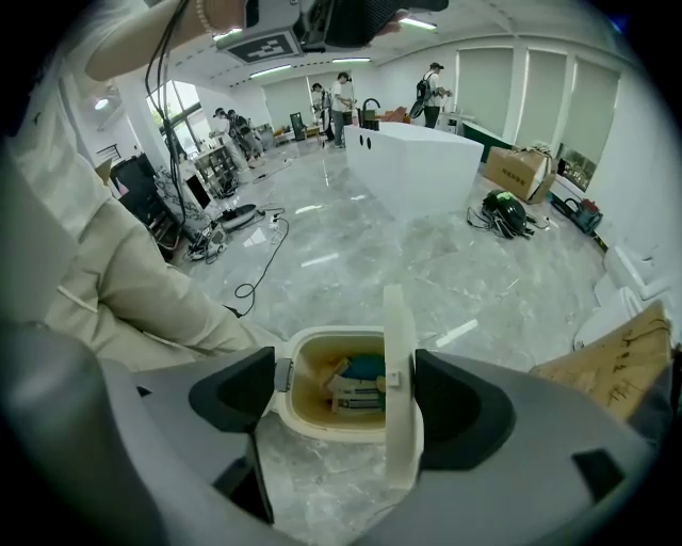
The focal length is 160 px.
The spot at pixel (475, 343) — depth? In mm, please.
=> 558 mm.
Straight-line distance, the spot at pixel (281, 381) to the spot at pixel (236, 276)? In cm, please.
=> Straight line: 96.7 cm.
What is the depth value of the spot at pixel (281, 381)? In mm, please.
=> I'd say 256 mm.
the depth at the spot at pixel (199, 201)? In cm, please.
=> Close to 148.4 cm.
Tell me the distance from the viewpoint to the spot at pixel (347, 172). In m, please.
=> Approximately 1.858 m.
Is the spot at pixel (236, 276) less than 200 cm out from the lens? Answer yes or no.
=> Yes
